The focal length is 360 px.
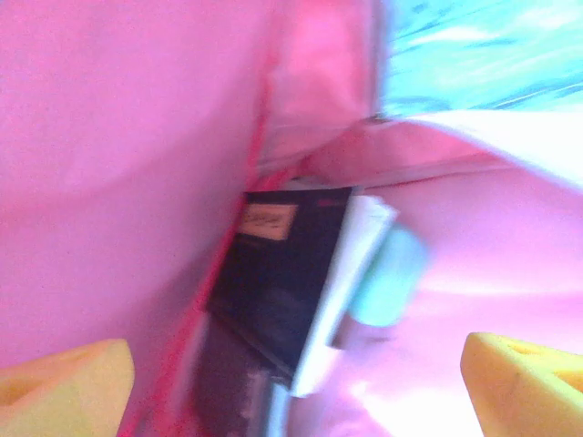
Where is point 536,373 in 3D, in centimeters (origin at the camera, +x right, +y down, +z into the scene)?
(4.7, 3.0, 6.8)

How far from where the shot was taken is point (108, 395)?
84mm

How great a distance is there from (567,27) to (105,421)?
451mm

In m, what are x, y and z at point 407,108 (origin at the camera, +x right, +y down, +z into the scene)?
(0.131, -0.125, 0.406)

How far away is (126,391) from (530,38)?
1.445ft

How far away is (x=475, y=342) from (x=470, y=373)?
0.010m

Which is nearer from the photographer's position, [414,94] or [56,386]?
[56,386]

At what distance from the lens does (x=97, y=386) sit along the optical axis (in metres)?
0.079

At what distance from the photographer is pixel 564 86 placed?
31.0 centimetres

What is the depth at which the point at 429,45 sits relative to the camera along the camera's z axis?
42.7 centimetres

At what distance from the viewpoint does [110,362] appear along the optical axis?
0.085 metres

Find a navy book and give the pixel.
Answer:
[279, 273]

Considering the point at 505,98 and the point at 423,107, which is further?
the point at 423,107

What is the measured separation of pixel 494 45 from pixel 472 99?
0.068m

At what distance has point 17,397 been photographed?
0.072 m

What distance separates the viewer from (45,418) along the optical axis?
0.064m

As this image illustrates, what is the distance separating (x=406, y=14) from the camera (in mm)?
444

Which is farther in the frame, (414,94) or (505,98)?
(414,94)
